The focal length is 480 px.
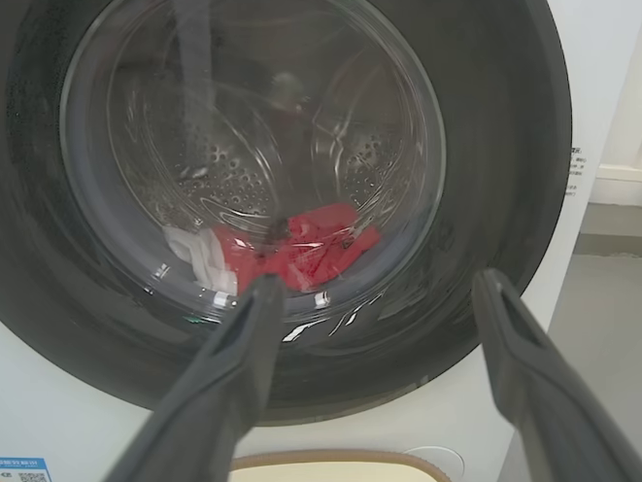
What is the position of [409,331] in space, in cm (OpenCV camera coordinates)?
(8.2, 8.4, 42.7)

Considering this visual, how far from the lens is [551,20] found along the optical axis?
298mm

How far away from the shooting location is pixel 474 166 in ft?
1.20

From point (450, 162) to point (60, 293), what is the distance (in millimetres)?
331

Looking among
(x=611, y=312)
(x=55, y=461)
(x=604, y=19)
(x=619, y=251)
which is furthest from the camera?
(x=619, y=251)

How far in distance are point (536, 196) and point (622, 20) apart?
0.512 feet

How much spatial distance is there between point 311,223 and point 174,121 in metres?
0.17

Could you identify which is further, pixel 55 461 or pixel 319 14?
pixel 55 461

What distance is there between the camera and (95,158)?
425 millimetres

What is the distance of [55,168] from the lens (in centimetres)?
39.7

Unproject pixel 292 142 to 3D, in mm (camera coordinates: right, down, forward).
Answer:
(-26, -97, 476)

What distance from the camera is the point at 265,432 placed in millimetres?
519

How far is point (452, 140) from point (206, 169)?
0.844 feet

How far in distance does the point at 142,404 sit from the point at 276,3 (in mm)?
364

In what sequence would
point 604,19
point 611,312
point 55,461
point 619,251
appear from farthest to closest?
point 619,251 → point 611,312 → point 55,461 → point 604,19

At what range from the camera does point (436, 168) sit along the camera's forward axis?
399 mm

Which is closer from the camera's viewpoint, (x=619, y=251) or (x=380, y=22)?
(x=380, y=22)

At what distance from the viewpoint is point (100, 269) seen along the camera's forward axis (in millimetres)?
426

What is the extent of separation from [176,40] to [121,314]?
233 millimetres

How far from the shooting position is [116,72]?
401mm

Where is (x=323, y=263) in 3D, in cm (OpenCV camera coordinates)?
(0.5, 2.4, 49.9)

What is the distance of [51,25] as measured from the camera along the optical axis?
339 mm

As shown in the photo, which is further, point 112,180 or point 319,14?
point 112,180
